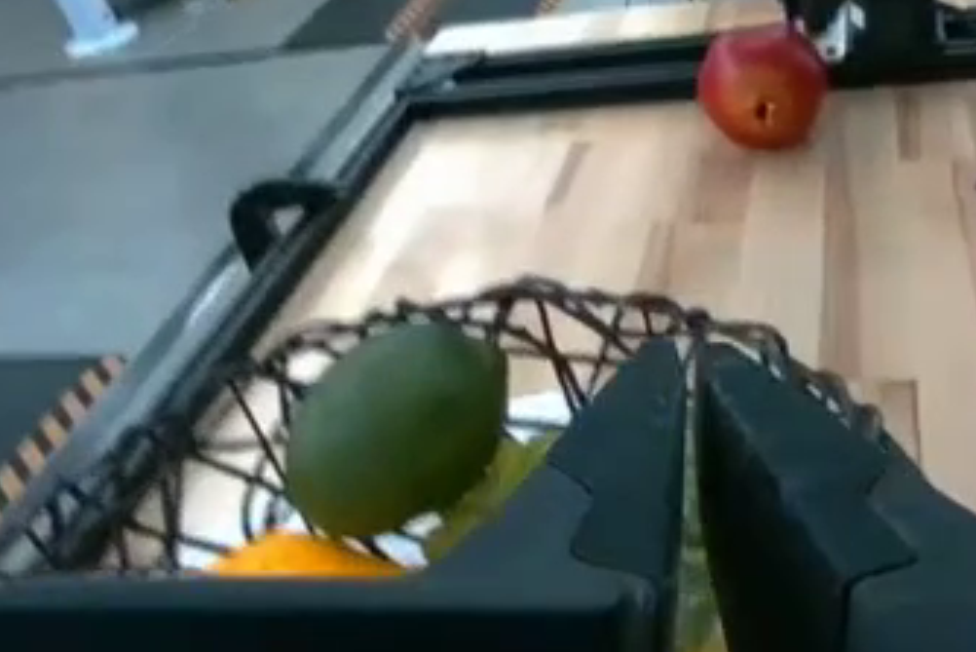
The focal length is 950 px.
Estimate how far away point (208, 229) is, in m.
2.469
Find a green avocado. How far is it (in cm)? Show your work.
Location: (395, 431)
Edges: (290, 429), (498, 429)
Size in pixels = 498 - 290 = 208 px
Physical size ≈ 6.9 cm
Distance from the camera = focal length * physical size / size in pixels = 950 * 6.9 / 208 = 31.5 cm
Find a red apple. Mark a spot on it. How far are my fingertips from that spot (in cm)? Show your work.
Where the fingertips would meet: at (689, 382), depth ≈ 11.0 cm
Red apple: at (764, 71), depth ≈ 56.6 cm
Ahead = object depth - fingertip depth = 56.6 - 11.0 = 45.6 cm
Right of the fingertips ≈ 8.7 cm
Down from the fingertips ≈ -10.5 cm
Distance = sqrt(ahead^2 + right^2 + down^2) = sqrt(45.6^2 + 8.7^2 + (-10.5)^2) = 47.6 cm
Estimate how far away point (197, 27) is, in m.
3.798
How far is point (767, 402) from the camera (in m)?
0.087
